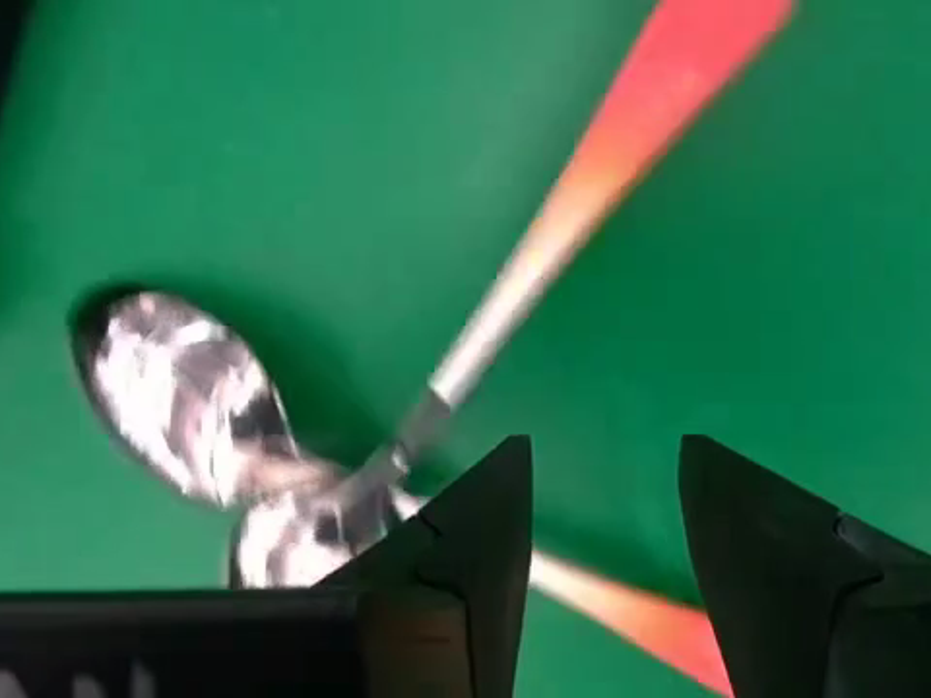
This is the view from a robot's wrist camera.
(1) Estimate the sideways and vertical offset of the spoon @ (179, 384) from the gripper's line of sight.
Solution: 9.5cm to the left, then 0.0cm up
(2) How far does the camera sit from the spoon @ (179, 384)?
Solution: 14.3cm
